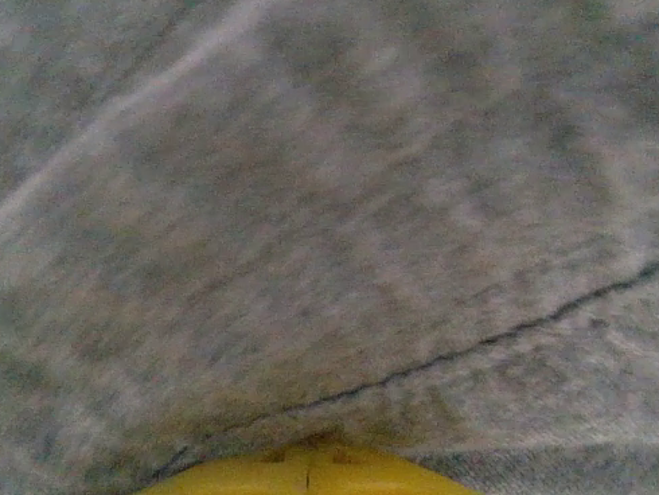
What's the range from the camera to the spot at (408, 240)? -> I'd say 6.3 cm.
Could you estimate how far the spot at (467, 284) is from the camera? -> 6.6 cm from the camera.
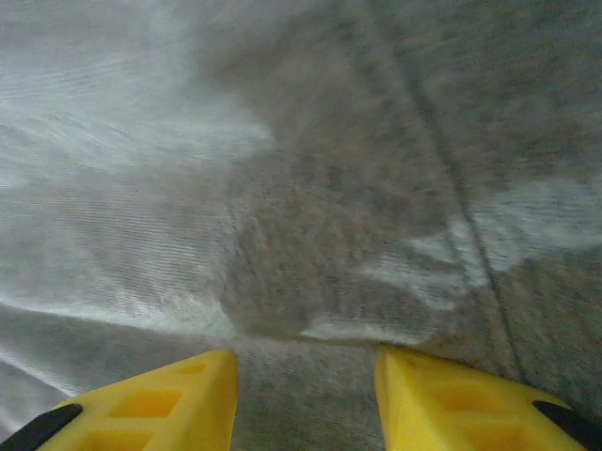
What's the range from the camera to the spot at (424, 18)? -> I'd say 7.3 cm.
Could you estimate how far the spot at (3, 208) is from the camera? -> 15.0 cm from the camera.
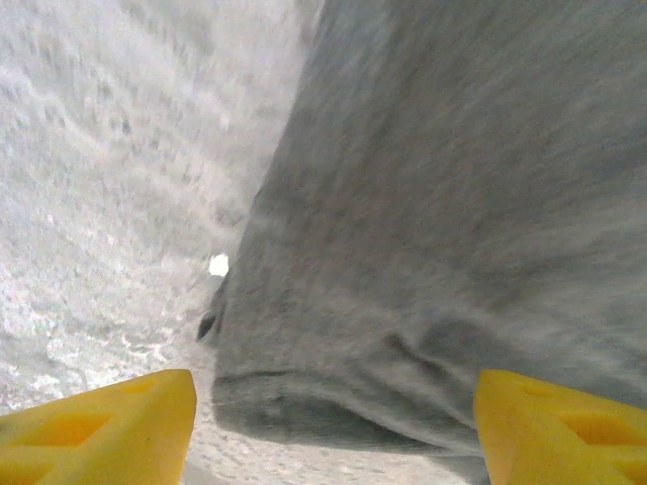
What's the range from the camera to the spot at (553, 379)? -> I'd say 11.5 cm.
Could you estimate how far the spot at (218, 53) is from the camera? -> 9.7 cm from the camera.
